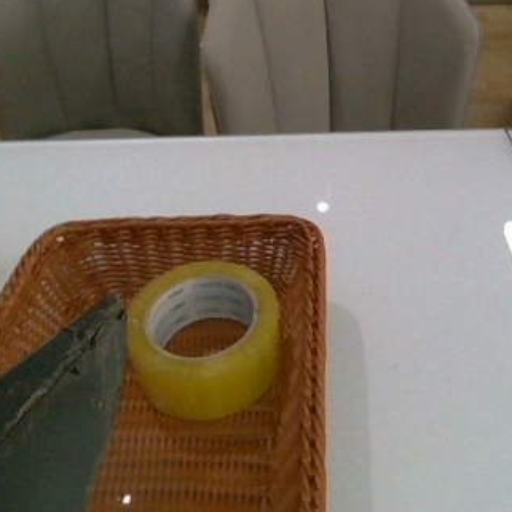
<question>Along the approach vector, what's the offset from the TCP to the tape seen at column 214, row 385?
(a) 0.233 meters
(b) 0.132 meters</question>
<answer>(a)</answer>
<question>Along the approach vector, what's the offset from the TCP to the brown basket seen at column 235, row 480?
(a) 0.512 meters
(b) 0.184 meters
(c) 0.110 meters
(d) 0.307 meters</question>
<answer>(b)</answer>
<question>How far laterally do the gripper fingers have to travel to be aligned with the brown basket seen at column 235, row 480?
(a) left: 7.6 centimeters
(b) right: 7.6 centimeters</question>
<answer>(a)</answer>
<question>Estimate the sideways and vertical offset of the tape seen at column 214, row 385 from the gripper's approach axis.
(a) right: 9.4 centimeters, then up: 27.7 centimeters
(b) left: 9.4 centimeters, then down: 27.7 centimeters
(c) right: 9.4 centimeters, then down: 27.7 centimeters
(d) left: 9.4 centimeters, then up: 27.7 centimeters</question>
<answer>(b)</answer>
